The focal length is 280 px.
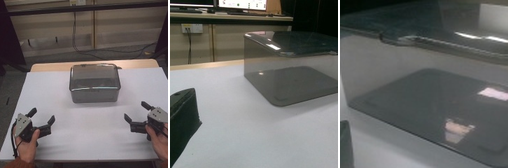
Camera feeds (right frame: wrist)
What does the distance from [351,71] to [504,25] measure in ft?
0.56

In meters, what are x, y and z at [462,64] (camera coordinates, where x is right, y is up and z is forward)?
(0.030, 0.015, 0.213)

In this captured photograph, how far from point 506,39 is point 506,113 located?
0.06 metres

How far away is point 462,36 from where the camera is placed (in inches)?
8.76

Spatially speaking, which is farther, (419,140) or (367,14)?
(367,14)

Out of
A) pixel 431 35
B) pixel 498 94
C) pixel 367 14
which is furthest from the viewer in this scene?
pixel 367 14

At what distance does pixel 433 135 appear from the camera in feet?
0.87

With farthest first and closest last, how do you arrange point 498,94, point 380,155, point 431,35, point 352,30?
point 352,30 > point 380,155 > point 431,35 > point 498,94

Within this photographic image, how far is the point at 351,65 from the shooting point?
1.038 feet

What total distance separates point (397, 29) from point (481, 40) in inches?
3.20

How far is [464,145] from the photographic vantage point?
0.794ft

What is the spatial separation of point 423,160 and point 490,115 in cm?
7.6

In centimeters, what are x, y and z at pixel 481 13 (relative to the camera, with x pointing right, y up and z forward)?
(6.3, 7.6, 30.6)

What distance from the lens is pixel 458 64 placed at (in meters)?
0.22

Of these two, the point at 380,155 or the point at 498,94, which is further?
the point at 380,155

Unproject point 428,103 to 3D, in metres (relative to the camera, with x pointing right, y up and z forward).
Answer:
(0.005, -0.018, 0.254)

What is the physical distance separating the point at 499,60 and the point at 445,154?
0.348 feet

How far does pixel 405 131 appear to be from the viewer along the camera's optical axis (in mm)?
292

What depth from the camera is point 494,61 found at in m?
0.20

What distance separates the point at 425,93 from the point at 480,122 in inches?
2.25

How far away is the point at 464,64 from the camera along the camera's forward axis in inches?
8.33

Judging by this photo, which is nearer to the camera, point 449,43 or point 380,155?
point 449,43

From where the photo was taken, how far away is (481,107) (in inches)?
8.48
